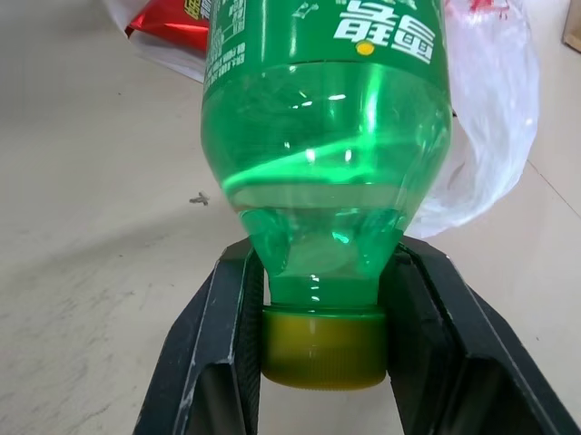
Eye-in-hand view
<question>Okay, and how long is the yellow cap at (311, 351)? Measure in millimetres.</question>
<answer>25 millimetres.</answer>
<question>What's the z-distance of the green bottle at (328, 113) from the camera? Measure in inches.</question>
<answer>2.5 inches.</answer>
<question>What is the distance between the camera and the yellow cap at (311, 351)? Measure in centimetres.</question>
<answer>6.9 centimetres.</answer>
